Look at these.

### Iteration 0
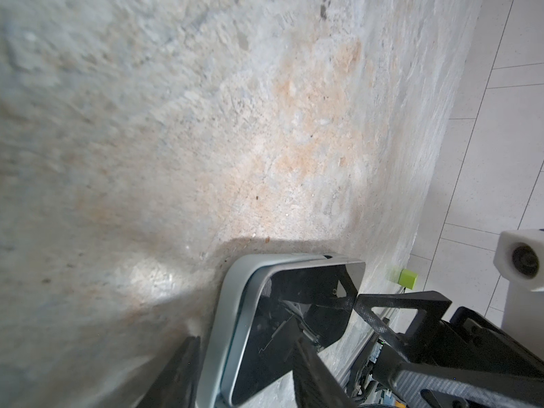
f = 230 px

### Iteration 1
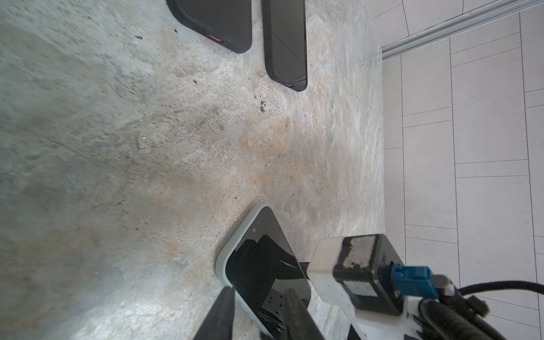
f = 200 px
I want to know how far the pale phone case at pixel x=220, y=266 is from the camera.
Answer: 151 mm
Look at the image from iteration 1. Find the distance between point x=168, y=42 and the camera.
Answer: 137 mm
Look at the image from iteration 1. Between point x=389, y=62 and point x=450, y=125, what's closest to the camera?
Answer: Point x=450, y=125
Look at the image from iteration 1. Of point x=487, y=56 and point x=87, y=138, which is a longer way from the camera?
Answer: Point x=487, y=56
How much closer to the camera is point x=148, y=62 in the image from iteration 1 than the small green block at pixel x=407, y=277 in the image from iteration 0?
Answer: 446 mm
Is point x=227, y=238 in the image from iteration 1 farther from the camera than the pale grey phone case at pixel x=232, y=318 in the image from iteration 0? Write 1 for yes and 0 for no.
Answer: 1
